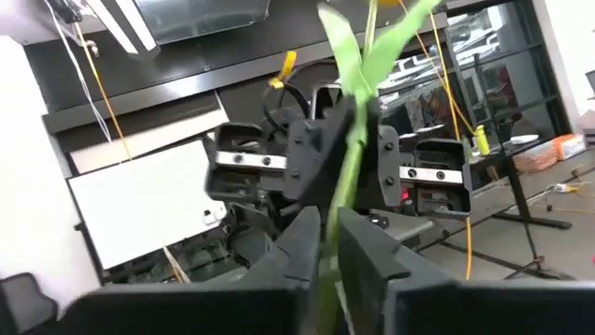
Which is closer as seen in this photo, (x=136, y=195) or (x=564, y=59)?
(x=136, y=195)

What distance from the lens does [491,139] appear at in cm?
286.9

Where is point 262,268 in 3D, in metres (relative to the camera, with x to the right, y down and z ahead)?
(-0.007, 0.021, 0.064)

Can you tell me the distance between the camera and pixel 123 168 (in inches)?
107.27

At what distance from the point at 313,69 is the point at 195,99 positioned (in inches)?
53.95

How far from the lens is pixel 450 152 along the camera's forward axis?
21.1cm

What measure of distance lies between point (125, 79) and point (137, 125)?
0.48 meters

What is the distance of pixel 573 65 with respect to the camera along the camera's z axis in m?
3.92

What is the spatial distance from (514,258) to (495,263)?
0.462 feet

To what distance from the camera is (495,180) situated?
3.73m

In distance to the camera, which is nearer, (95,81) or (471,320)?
(471,320)

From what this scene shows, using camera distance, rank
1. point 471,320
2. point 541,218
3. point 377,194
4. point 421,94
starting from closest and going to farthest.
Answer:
1. point 471,320
2. point 377,194
3. point 541,218
4. point 421,94

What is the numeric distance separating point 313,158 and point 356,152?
0.03m

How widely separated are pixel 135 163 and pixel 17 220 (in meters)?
1.08

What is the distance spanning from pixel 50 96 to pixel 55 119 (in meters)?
0.24

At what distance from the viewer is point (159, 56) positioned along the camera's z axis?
10.469 ft

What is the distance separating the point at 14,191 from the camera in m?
2.65

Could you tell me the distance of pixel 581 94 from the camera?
3923 mm

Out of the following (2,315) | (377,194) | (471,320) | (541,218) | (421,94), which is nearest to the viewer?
(471,320)

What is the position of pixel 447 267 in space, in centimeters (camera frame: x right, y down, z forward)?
(125.5, 83.3, 249.9)

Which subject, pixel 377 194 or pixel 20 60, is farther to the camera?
pixel 20 60

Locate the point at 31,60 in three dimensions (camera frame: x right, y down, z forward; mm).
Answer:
(-2583, -1039, 2965)

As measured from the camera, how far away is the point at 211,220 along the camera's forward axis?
2875 millimetres
